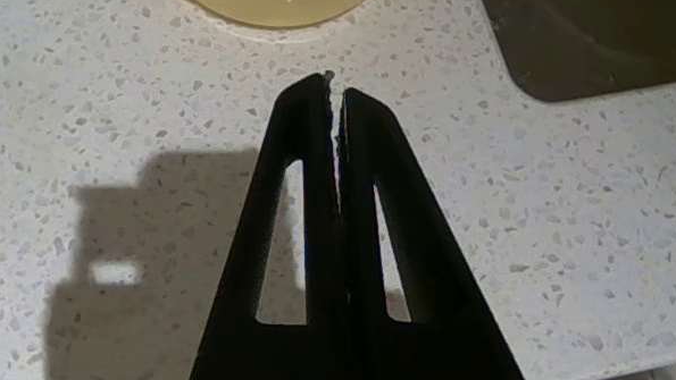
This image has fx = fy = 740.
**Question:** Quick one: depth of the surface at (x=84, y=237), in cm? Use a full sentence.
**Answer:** The camera sees the surface at (x=84, y=237) at a depth of 26.3 cm.

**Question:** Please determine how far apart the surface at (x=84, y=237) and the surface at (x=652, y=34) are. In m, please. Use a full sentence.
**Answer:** Taking depth into account, the surface at (x=84, y=237) and the surface at (x=652, y=34) are 0.250 m apart.

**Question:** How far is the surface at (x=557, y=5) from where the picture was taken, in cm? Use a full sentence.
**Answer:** The surface at (x=557, y=5) lies at roughly 32.8 cm from the camera.

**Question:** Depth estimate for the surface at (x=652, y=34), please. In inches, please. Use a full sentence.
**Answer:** The surface at (x=652, y=34) has a depth from the camera of 13.0 in.

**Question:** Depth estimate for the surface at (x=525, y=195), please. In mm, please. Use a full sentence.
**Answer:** In this image, the depth of the surface at (x=525, y=195) is roughly 291 mm.

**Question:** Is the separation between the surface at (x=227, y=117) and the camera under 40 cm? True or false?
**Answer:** True

